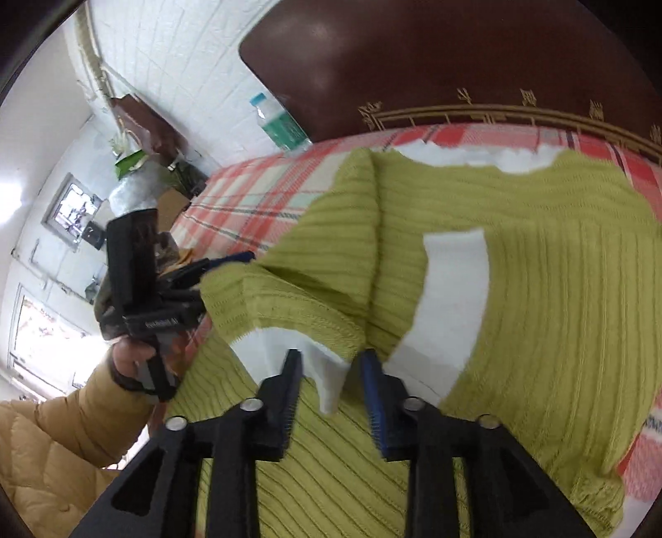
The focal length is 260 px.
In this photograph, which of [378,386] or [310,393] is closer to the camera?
[378,386]

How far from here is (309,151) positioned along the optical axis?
0.442 meters

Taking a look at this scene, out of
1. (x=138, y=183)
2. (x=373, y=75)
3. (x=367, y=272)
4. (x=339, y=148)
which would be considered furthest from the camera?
(x=138, y=183)

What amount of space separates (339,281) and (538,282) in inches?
5.14

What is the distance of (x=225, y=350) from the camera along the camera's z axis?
0.796 feet

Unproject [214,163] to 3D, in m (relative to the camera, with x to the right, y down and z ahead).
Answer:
(-0.500, -0.528, 0.908)

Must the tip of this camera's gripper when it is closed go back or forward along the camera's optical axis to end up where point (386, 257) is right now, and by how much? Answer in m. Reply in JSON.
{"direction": "forward", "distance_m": 0.054}

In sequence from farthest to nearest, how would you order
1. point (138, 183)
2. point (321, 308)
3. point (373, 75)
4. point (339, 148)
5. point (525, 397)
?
point (138, 183)
point (339, 148)
point (373, 75)
point (321, 308)
point (525, 397)

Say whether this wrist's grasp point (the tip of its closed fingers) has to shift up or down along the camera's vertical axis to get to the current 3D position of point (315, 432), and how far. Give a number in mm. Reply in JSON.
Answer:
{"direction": "down", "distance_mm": 56}

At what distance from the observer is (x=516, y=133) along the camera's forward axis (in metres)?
0.169

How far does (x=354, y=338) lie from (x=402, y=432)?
6.6 cm

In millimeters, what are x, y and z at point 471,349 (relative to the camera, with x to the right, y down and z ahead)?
(73, 32, 118)

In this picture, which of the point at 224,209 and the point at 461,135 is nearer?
the point at 461,135

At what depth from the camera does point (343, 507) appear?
108 millimetres

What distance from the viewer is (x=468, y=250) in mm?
142

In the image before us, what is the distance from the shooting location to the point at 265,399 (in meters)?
0.082

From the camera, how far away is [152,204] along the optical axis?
0.997m

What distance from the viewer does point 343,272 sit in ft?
0.595

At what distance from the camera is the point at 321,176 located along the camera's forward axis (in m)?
0.342

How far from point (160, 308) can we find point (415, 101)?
366 millimetres

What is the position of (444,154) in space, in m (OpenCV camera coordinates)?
(0.105, -0.126, 0.201)

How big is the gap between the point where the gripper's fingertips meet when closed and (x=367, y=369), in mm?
31

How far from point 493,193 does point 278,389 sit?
0.184 meters

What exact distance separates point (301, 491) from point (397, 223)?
0.207m

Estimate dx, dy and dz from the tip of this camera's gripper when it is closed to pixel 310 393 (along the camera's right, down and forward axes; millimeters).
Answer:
(-16, 35, 34)

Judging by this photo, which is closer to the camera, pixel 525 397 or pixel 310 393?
pixel 525 397

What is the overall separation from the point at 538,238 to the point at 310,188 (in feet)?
0.982
